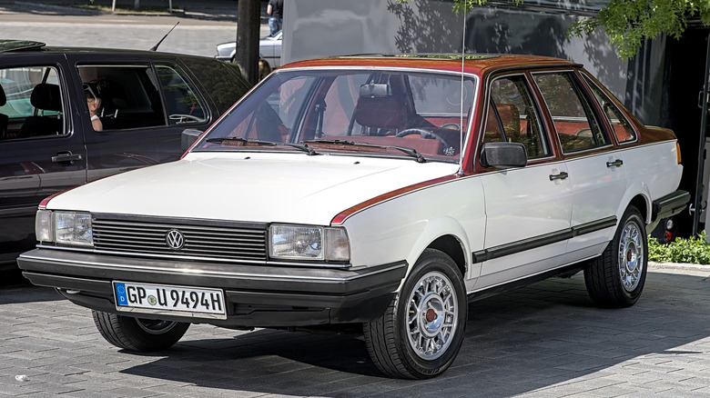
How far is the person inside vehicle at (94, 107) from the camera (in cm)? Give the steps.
Opposite edges: (89, 83), (100, 131)
Real span: about 38.7 cm
Span in pixels = sqrt((100 - 89)^2 + (131 - 83)^2) = 49 px
Focal length: about 1120 px
Distance = focal length * real span / span in pixels = 1120 * 38.7 / 49 = 884.6 cm
